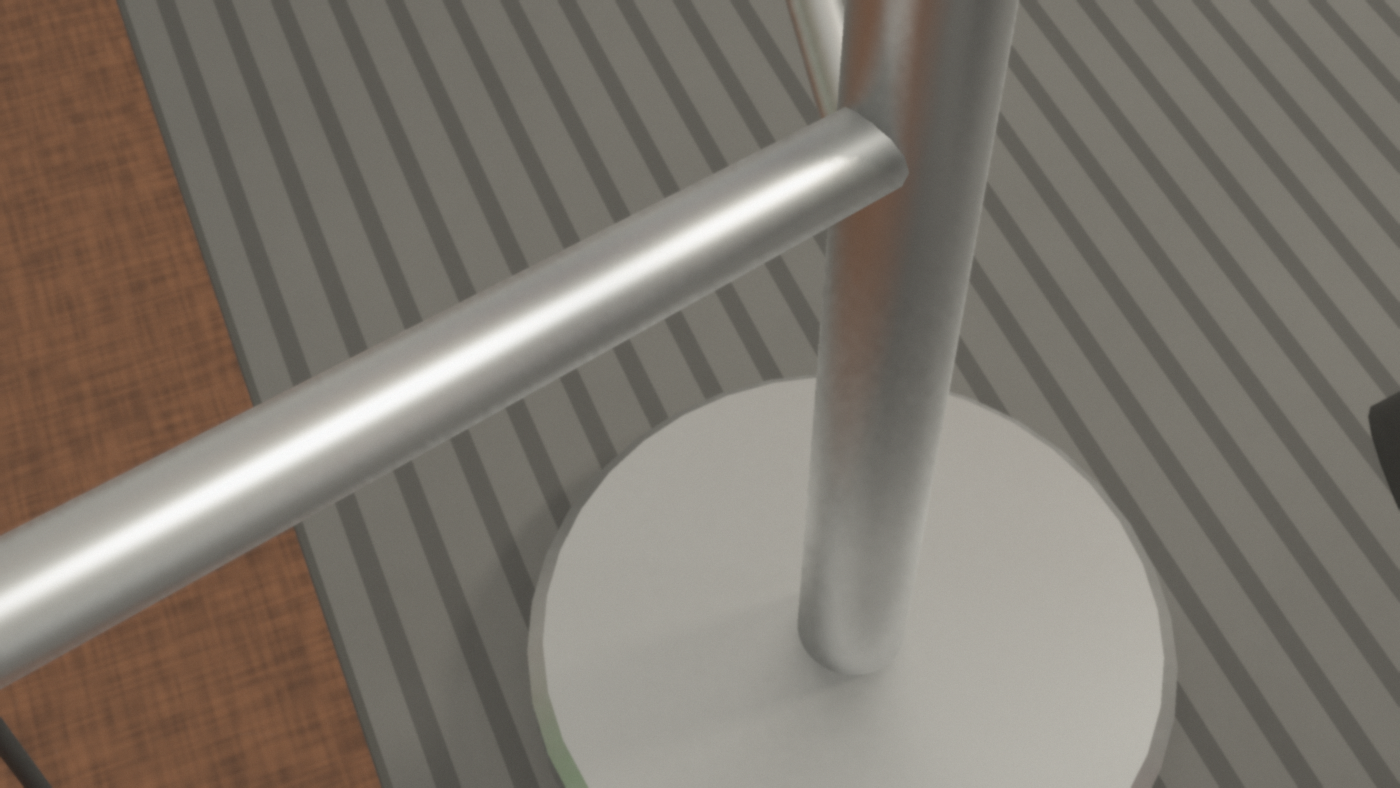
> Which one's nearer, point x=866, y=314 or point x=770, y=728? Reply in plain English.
Point x=866, y=314 is the nearer one.
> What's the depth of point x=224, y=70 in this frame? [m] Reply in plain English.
0.430 meters, roughly.
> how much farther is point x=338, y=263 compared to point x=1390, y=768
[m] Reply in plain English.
Estimated 0.069 meters.
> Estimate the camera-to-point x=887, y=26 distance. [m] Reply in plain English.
Point x=887, y=26 sits about 0.199 meters away.
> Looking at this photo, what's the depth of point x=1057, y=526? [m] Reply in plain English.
Around 0.339 meters.
